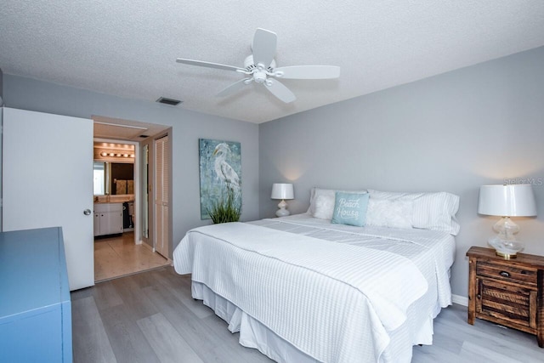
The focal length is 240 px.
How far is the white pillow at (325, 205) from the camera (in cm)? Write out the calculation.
Endpoints: (324, 194), (324, 219)
True size ~ 35.2 cm
Size in the image = 219 - 194 = 25 px
Distance = focal length * true size / size in the image = 240 * 35.2 / 25 = 337.9 cm
